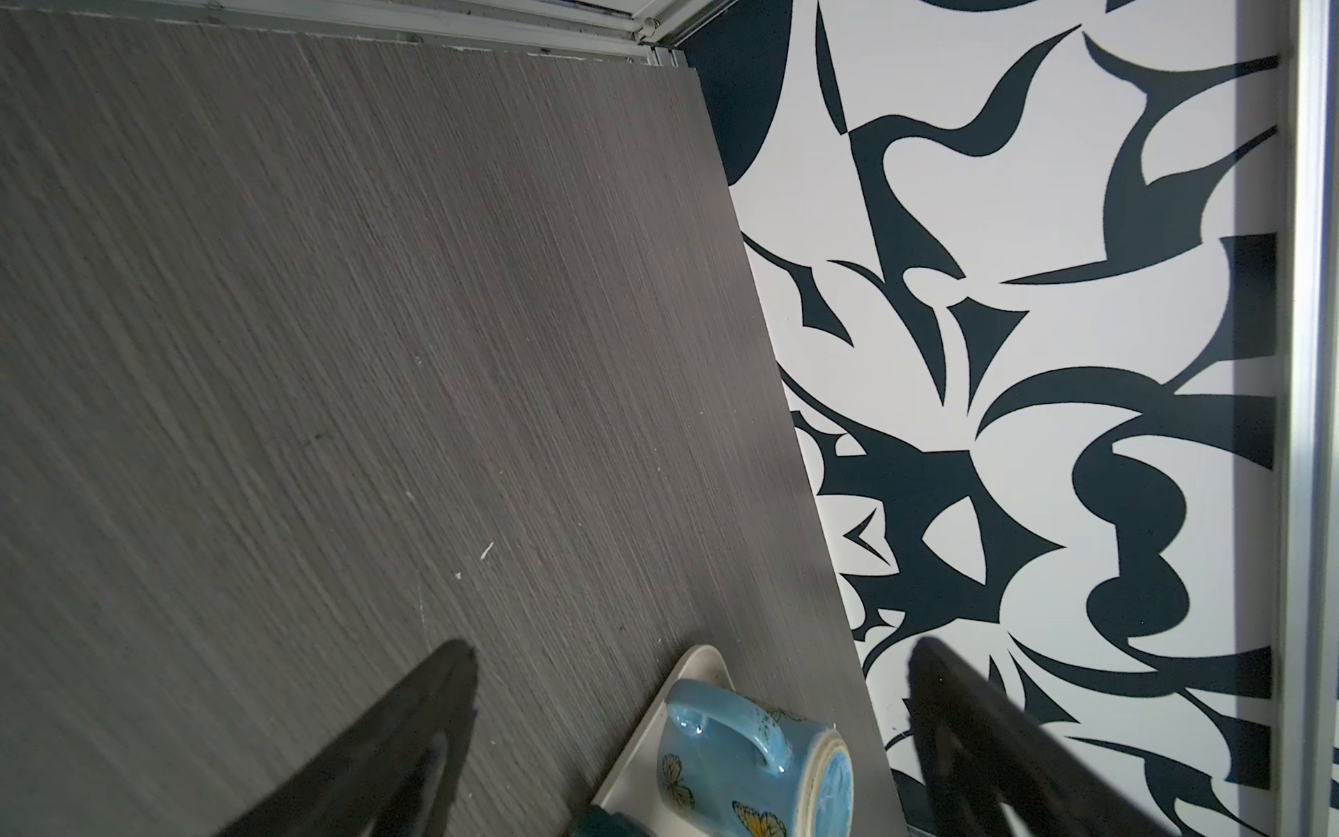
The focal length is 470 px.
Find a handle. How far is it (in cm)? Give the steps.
Pixel: (694, 702)
Edges: (669, 693), (790, 750)
Size in pixels = sqrt((790 - 669)**2 + (750 - 693)**2) = 134 px
True size ~ 8.3 cm
Depth = focal length * true size / size in pixels = 470 * 8.3 / 134 = 29.1 cm
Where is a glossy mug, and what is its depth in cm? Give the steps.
Pixel: (750, 765)
Edges: (658, 751), (852, 782)
Size in pixels = sqrt((852 - 658)**2 + (782 - 751)**2) = 196 px
True size ~ 13.5 cm
Depth = focal length * true size / size in pixels = 470 * 13.5 / 196 = 32.4 cm
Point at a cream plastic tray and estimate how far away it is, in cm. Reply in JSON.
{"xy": [630, 794], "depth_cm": 32.3}
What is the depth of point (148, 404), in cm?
16.8
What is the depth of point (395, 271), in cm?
23.5
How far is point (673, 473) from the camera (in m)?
0.39
